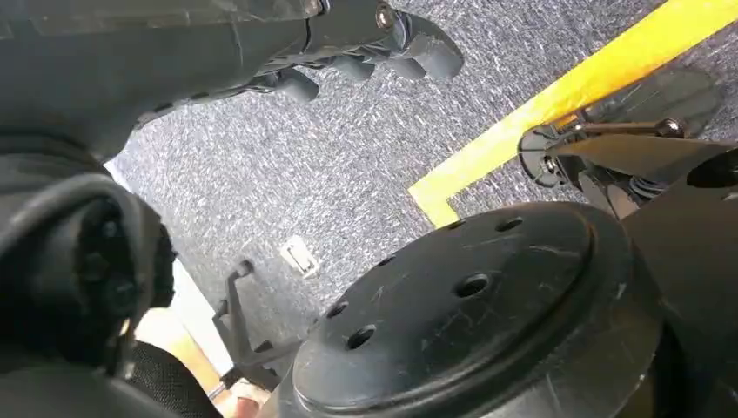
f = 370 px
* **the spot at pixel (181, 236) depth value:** 73.7 centimeters
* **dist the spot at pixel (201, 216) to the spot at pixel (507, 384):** 72.6 centimeters
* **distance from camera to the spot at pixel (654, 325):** 6.8 centimeters
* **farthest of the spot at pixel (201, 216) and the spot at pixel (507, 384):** The spot at pixel (201, 216)
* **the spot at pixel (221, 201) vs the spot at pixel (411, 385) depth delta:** 60.0 centimeters
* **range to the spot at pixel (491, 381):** 6.3 centimeters
